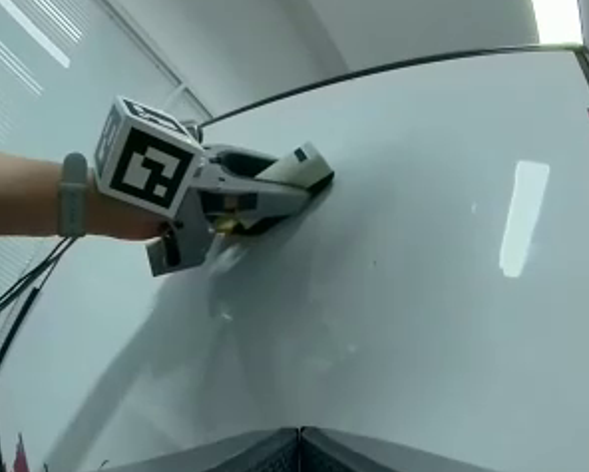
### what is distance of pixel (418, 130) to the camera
Approximately 30.4 cm

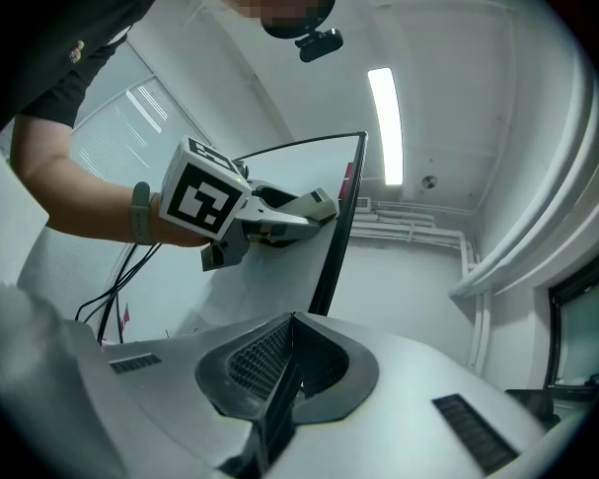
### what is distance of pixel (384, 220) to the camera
Approximately 212.7 cm

